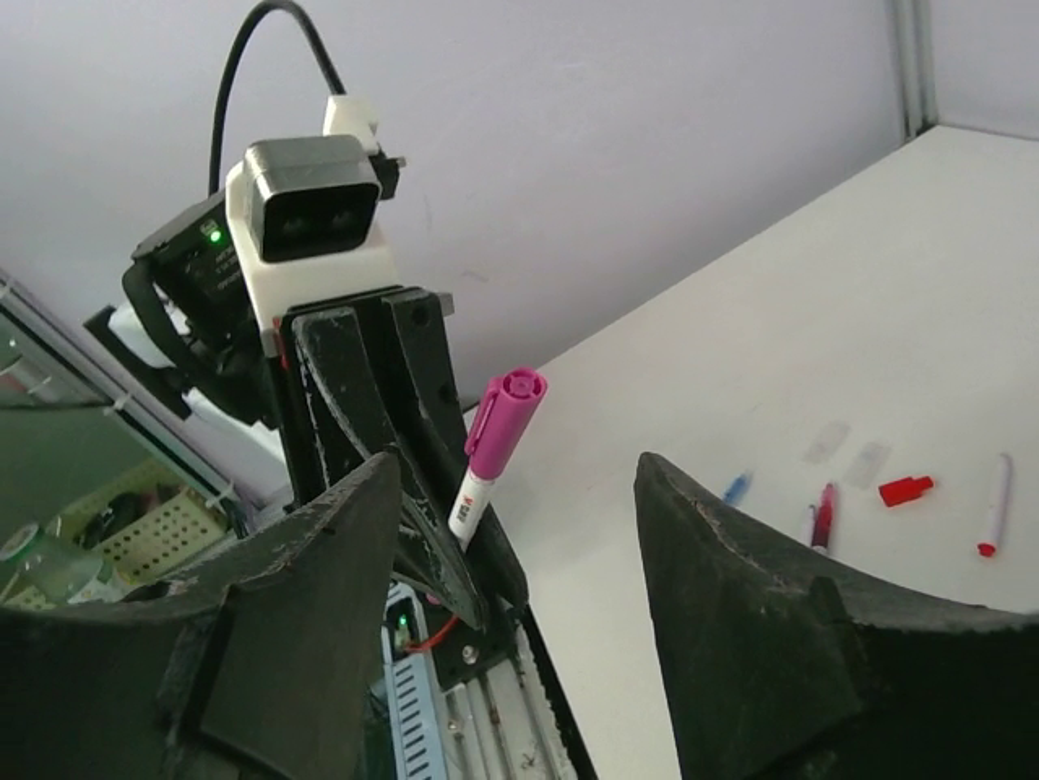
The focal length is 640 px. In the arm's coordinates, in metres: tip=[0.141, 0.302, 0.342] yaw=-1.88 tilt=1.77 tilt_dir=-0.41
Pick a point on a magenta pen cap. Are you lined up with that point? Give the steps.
Magenta pen cap: at (510, 402)
Spot straight below the gripper: below the picture
Error right in the picture ≈ -0.001 m
Error up in the picture ≈ 0.020 m
Picture right, in the arm's axes = (cos(yaw), sin(yaw)) = (cos(-1.88), sin(-1.88)) = (-0.304, -0.953)
Picture up, in the arm's axes = (-sin(yaw), cos(yaw)) = (0.953, -0.304)
Move = error right × picture right + error up × picture up = -0.001 × (-0.304, -0.953) + 0.020 × (0.953, -0.304) = (0.019, -0.005) m
Goal = tip + move = (0.141, 0.302) + (0.019, -0.005) = (0.160, 0.297) m
Distance to move = √(0.019² + (-0.005)²) = 0.01965 m
Lined up (within 0.02 m)? 0.01965 < 0.02, so yes
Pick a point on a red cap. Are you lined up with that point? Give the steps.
Red cap: at (906, 488)
Spot straight below the gripper: below the picture
Error right in the picture ≈ 0.146 m
Error up in the picture ≈ 0.200 m
Picture right, in the arm's axes = (cos(yaw), sin(yaw)) = (cos(-1.88), sin(-1.88)) = (-0.304, -0.953)
Picture up, in the arm's axes = (-sin(yaw), cos(yaw)) = (0.953, -0.304)
Move = error right × picture right + error up × picture up = 0.146 × (-0.304, -0.953) + 0.200 × (0.953, -0.304) = (0.146, -0.200) m
Goal = tip + move = (0.141, 0.302) + (0.146, -0.200) = (0.287, 0.102) m
Distance to move = √(0.146² + (-0.200)²) = 0.248 m
Lined up (within 0.02 m)? 0.248 ≥ 0.02, so no
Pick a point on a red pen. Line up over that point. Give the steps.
Red pen: at (823, 519)
Spot straight below the gripper: below the picture
Error right in the picture ≈ 0.086 m
Error up in the picture ≈ 0.197 m
Picture right, in the arm's axes = (cos(yaw), sin(yaw)) = (cos(-1.88), sin(-1.88)) = (-0.304, -0.953)
Picture up, in the arm's axes = (-sin(yaw), cos(yaw)) = (0.953, -0.304)
Move = error right × picture right + error up × picture up = 0.086 × (-0.304, -0.953) + 0.197 × (0.953, -0.304) = (0.162, -0.142) m
Goal = tip + move = (0.141, 0.302) + (0.162, -0.142) = (0.303, 0.160) m
Distance to move = √(0.162² + (-0.142)²) = 0.215 m
Lined up already (within 0.02 m)? 0.215 ≥ 0.02, so no
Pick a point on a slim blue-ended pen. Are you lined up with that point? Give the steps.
Slim blue-ended pen: at (741, 483)
Spot straight below the gripper: below the picture
Error right in the picture ≈ 0.039 m
Error up in the picture ≈ 0.254 m
Picture right, in the arm's axes = (cos(yaw), sin(yaw)) = (cos(-1.88), sin(-1.88)) = (-0.304, -0.953)
Picture up, in the arm's axes = (-sin(yaw), cos(yaw)) = (0.953, -0.304)
Move = error right × picture right + error up × picture up = 0.039 × (-0.304, -0.953) + 0.254 × (0.953, -0.304) = (0.230, -0.114) m
Goal = tip + move = (0.141, 0.302) + (0.230, -0.114) = (0.371, 0.188) m
Distance to move = √(0.230² + (-0.114)²) = 0.257 m
Lined up (within 0.02 m)? 0.257 ≥ 0.02, so no
